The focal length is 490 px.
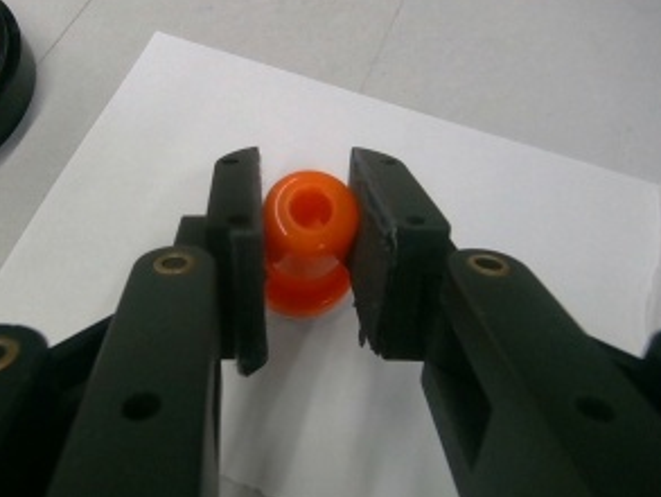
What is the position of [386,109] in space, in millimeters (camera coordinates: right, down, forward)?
(16, -40, 142)

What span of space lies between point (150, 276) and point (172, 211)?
0.057 meters

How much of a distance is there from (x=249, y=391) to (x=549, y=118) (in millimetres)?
113

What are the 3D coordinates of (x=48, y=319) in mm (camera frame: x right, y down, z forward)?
(-65, 17, 106)

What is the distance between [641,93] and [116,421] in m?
0.169

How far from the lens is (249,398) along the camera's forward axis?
0.106m

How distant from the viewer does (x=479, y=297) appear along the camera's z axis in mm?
69

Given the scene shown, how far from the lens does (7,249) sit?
11.2 cm

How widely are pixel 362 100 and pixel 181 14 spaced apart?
64 mm

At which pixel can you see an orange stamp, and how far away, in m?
(307,240), 0.095 m

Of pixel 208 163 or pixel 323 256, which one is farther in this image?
pixel 208 163

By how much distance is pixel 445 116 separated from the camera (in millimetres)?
144

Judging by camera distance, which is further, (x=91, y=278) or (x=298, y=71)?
(x=298, y=71)

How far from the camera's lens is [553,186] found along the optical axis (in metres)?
0.138

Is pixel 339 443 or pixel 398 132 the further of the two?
pixel 398 132

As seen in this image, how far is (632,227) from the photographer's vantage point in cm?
13.6

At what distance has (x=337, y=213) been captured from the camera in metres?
0.097

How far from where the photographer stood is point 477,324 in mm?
66
